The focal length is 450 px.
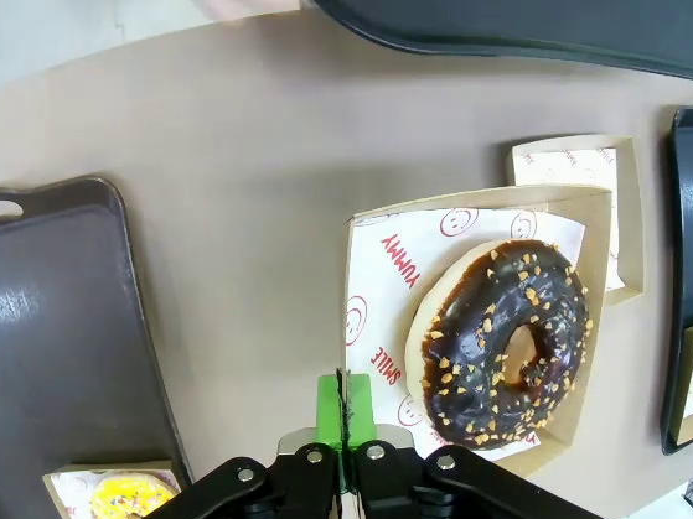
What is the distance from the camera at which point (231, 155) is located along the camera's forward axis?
0.318 meters

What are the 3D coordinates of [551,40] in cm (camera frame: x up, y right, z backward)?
(11.3, 10.6, -19.6)

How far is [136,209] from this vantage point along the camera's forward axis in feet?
1.032

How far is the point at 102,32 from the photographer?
29.1cm

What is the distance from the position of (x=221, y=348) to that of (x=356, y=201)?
15.5 cm

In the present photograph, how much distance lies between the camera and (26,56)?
28.3cm

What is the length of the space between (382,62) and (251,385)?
0.274 metres

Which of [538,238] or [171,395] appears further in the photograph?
[171,395]

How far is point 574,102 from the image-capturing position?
34.4cm

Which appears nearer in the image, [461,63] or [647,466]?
[461,63]

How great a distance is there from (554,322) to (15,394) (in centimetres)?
42.3

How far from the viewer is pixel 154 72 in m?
0.302

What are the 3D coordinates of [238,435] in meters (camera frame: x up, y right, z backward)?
(-0.147, -0.090, -0.348)

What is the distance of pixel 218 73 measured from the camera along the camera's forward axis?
1.012ft

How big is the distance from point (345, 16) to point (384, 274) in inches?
4.48

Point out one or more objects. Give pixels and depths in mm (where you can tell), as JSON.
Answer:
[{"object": "chocolate donut", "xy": [466, 343], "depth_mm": 152}, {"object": "box", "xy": [471, 195]}]

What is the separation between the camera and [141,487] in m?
0.310

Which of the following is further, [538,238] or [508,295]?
[538,238]
